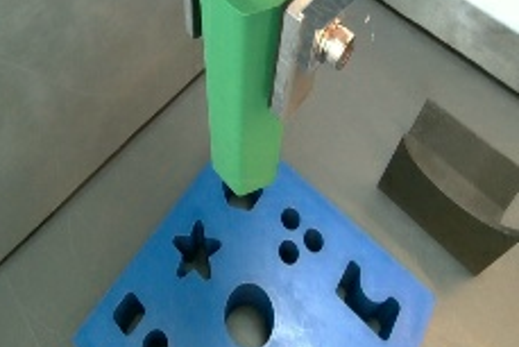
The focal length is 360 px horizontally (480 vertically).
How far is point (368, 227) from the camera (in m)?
0.40
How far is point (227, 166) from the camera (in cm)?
18.8
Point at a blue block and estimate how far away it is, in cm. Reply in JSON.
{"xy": [345, 323], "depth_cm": 30.7}
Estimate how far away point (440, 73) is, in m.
0.51
